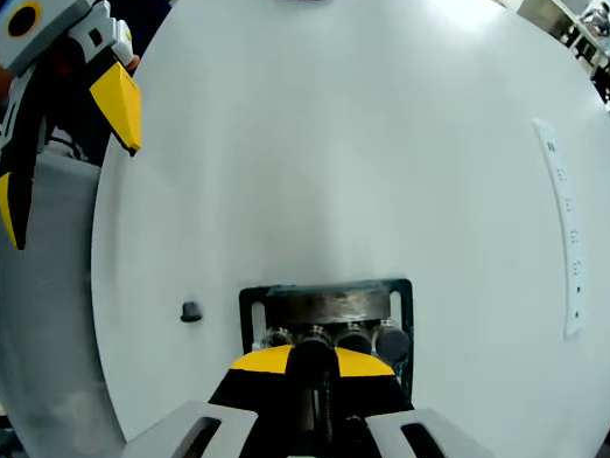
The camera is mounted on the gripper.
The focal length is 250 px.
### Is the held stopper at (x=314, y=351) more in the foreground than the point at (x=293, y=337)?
yes

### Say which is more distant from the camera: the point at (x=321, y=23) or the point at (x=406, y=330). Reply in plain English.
In terms of distance to the camera, between the point at (x=321, y=23) and the point at (x=406, y=330) the larger belongs to the point at (x=321, y=23).

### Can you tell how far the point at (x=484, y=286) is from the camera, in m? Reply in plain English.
The camera depth at the point at (x=484, y=286) is 0.18 metres.

